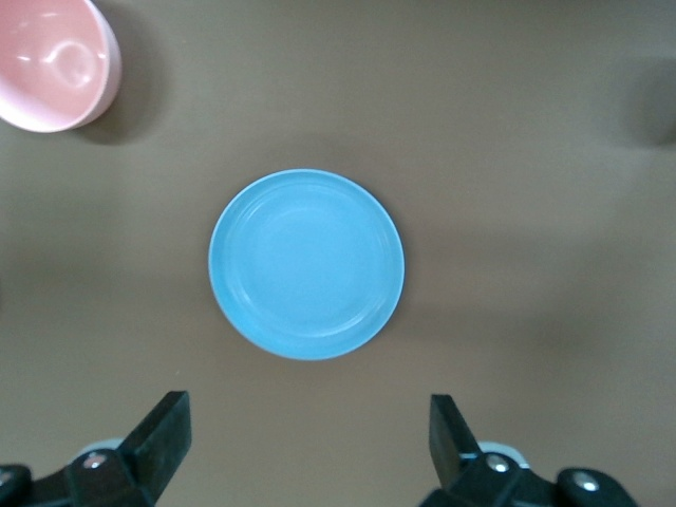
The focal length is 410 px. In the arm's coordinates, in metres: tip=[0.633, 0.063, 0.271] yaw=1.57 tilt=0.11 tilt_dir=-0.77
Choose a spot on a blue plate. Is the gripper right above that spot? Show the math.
Blue plate: pixel (306, 252)
Going straight down, the gripper lands at: (347, 261)
Error right in the picture ≈ -0.043 m
Error up in the picture ≈ 0.009 m
Picture right, in the arm's axes = (cos(yaw), sin(yaw)) = (cos(1.57), sin(1.57)) = (0.001, 1.000)
Picture up, in the arm's axes = (-sin(yaw), cos(yaw)) = (-1.000, 0.001)
Move = error right · picture right + error up · picture up = -0.043 · (0.001, 1.000) + 0.009 · (-1.000, 0.001) = (-0.009, -0.043) m
New position = tip + move = (0.633, 0.063) + (-0.009, -0.043) = (0.624, 0.020) m
Length of the move = √((-0.009)² + (-0.043)²) = 0.044 m
Lined up (within 0.02 m)? 0.044 ≥ 0.02, so no
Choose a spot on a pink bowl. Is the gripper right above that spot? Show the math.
Pink bowl: pixel (59, 50)
Going straight down, the gripper lands at: (347, 261)
Error right in the picture ≈ -0.279 m
Error up in the picture ≈ 0.212 m
Picture right, in the arm's axes = (cos(yaw), sin(yaw)) = (cos(1.57), sin(1.57)) = (0.001, 1.000)
Picture up, in the arm's axes = (-sin(yaw), cos(yaw)) = (-1.000, 0.001)
Move = error right · picture right + error up · picture up = -0.279 · (0.001, 1.000) + 0.212 · (-1.000, 0.001) = (-0.212, -0.279) m
New position = tip + move = (0.633, 0.063) + (-0.212, -0.279) = (0.421, -0.216) m
Length of the move = √((-0.212)² + (-0.279)²) = 0.350 m
Lined up (within 0.02 m)? 0.350 ≥ 0.02, so no
